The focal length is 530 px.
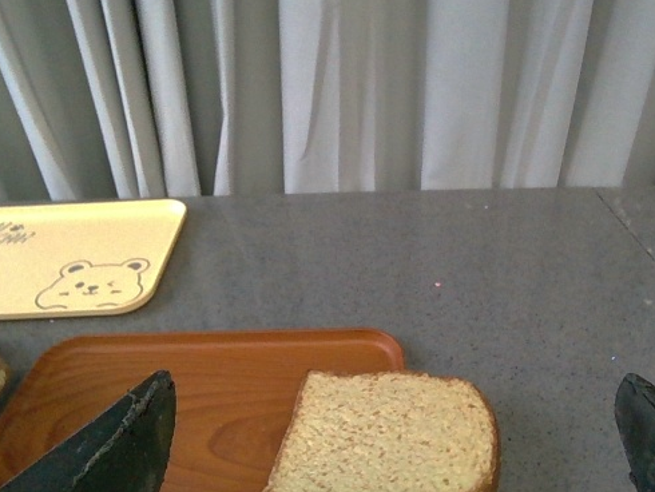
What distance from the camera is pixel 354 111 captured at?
2.189 feet

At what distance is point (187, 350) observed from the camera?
0.464 m

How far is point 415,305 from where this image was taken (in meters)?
0.510

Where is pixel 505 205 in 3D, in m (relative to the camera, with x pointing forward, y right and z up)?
(0.685, 0.233, 0.053)

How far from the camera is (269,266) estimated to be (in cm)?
57.6

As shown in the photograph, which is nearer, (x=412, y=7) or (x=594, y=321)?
(x=594, y=321)

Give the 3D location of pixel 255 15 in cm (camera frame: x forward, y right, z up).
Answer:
(62.2, -8.1, 26.3)

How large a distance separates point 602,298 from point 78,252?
0.562 meters

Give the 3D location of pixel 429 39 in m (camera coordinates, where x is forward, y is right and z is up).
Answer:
(0.622, 0.119, 0.239)

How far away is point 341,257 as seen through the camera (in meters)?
0.588

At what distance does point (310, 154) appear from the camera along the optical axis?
69.3cm

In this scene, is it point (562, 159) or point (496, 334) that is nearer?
point (496, 334)

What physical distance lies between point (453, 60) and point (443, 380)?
1.307 ft

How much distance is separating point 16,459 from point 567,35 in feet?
2.134

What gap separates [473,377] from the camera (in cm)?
42.6

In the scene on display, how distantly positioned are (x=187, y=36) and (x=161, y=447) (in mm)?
621

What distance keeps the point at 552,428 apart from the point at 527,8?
0.455 meters

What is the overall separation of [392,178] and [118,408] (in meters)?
0.664

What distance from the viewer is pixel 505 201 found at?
2.273 ft

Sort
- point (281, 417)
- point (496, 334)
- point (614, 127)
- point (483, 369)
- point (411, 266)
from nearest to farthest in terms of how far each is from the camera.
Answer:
point (281, 417)
point (483, 369)
point (496, 334)
point (411, 266)
point (614, 127)

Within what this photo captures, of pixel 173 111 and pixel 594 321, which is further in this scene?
pixel 173 111

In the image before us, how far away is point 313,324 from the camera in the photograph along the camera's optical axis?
1.607ft

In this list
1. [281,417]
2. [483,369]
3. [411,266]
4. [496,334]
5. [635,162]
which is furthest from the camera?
[635,162]
